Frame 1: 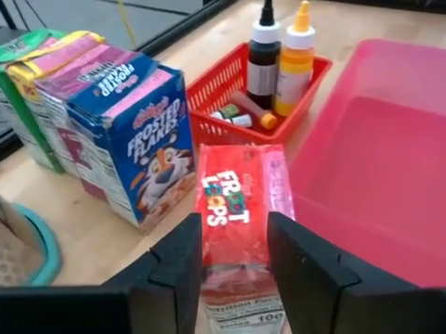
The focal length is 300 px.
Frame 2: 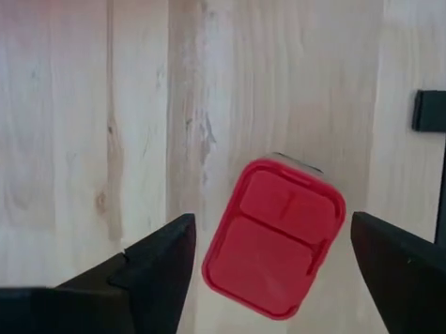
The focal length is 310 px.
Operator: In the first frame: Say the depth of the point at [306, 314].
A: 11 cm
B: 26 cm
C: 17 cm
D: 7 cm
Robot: D
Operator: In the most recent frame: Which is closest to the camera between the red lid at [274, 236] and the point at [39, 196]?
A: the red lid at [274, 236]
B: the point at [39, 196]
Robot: A
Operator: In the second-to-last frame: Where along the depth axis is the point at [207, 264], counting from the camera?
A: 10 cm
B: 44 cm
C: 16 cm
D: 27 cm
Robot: A
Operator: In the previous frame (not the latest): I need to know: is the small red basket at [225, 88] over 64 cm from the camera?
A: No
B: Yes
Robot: A
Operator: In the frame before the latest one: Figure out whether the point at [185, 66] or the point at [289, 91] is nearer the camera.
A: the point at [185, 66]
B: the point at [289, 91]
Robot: B
